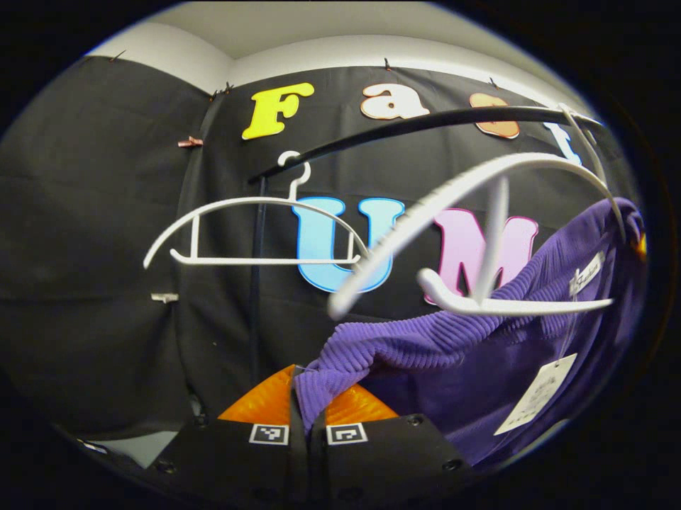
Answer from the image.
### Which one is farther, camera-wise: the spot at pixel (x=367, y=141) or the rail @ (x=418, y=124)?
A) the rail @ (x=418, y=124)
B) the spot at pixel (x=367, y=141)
B)

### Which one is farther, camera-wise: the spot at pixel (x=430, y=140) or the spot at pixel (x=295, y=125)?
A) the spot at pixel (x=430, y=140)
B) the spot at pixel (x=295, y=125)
B)

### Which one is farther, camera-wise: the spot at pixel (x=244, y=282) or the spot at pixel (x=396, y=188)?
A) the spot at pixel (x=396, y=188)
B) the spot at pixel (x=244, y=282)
B)

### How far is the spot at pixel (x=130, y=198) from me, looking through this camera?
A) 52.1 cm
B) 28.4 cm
A)

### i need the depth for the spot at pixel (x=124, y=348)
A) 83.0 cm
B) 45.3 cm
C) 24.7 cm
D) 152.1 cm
B)

